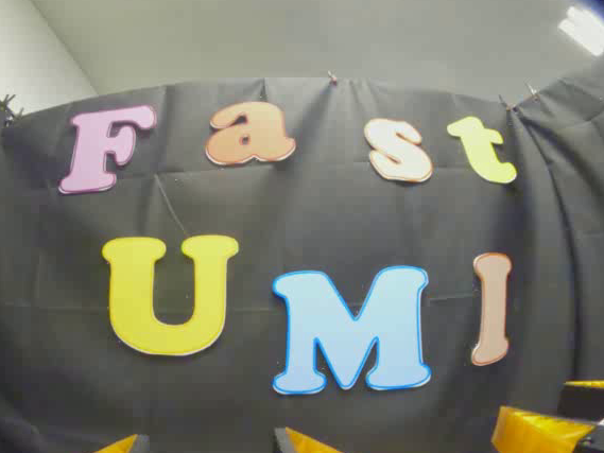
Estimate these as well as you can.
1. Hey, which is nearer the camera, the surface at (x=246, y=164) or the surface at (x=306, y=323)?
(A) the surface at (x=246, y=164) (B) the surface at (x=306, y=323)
(B) the surface at (x=306, y=323)
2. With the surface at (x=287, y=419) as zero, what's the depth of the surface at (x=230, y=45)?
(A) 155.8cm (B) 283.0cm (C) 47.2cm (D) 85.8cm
(A) 155.8cm
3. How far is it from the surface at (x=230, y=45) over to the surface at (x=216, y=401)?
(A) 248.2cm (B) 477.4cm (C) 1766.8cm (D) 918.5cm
(A) 248.2cm
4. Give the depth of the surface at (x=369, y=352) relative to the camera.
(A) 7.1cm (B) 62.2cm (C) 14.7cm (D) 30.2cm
(B) 62.2cm
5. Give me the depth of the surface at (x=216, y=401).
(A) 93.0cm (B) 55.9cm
(B) 55.9cm
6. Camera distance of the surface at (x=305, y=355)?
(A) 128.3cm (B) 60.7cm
(B) 60.7cm
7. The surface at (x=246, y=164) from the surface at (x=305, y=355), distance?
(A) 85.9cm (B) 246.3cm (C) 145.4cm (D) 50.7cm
(D) 50.7cm
